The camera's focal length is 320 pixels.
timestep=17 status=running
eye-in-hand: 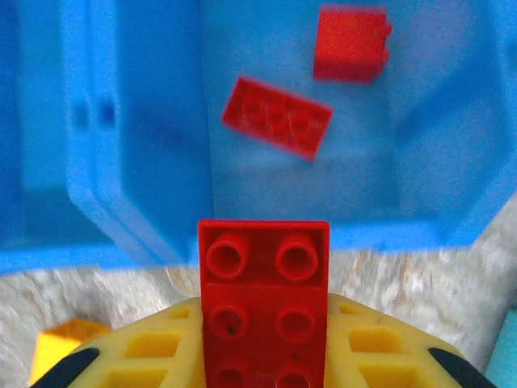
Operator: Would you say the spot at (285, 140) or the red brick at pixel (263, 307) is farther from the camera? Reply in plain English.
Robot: Between the spot at (285, 140) and the red brick at pixel (263, 307), the more distant from the lens is the spot at (285, 140).
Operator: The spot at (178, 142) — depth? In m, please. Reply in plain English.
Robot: The camera's distance to the spot at (178, 142) comes out to 0.169 m.
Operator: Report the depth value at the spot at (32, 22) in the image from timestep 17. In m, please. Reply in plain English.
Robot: Looking through the camera, the spot at (32, 22) in the image from timestep 17 is about 0.251 m away.
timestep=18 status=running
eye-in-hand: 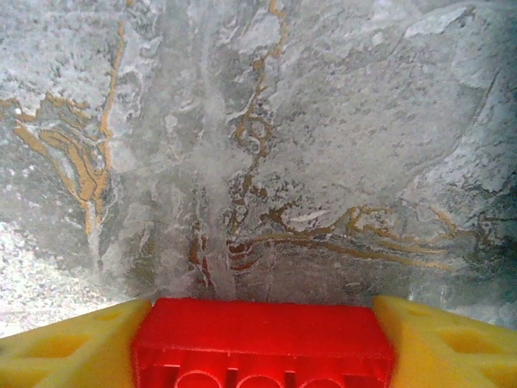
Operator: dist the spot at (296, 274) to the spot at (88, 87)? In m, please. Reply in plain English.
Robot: The distance separating the spot at (296, 274) and the spot at (88, 87) is roughly 0.078 m.
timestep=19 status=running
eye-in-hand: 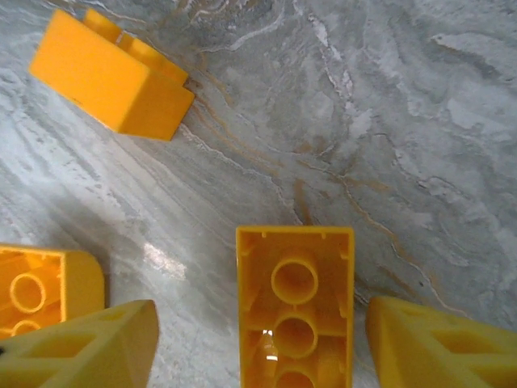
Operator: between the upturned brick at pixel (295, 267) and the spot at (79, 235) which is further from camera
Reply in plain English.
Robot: Of the upturned brick at pixel (295, 267) and the spot at (79, 235), the one with the larger depth is the spot at (79, 235).
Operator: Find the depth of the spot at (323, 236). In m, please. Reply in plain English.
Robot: The distance between the lens and the spot at (323, 236) is 0.085 m.
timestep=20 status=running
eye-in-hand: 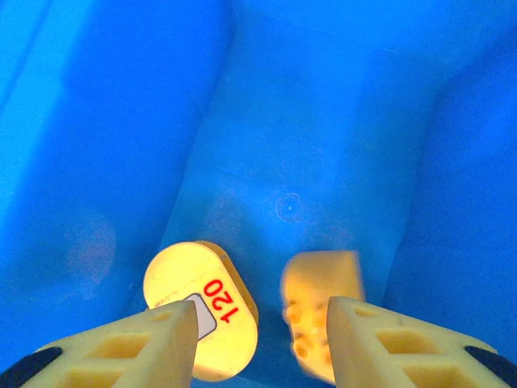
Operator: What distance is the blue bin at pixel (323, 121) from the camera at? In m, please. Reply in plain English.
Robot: The estimated depth of the blue bin at pixel (323, 121) from the camera is 0.183 m.
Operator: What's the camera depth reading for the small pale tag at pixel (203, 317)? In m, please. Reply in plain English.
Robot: Along the camera's viewing axis, the small pale tag at pixel (203, 317) is 0.139 m out.
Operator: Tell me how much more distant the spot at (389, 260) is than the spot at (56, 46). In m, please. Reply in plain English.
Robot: Subtracting the depth of the spot at (56, 46) from that of the spot at (389, 260) gives 0.097 m.
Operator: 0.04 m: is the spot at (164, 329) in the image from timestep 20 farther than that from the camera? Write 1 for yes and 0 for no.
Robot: 1
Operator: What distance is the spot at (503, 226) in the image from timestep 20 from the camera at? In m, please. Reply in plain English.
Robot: The spot at (503, 226) in the image from timestep 20 has a depth from the camera of 0.104 m.
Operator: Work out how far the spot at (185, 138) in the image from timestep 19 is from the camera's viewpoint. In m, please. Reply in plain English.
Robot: The spot at (185, 138) in the image from timestep 19 has a depth from the camera of 0.111 m.
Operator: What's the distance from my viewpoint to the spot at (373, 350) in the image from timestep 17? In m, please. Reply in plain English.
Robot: The camera is separated from the spot at (373, 350) in the image from timestep 17 by 0.070 m.
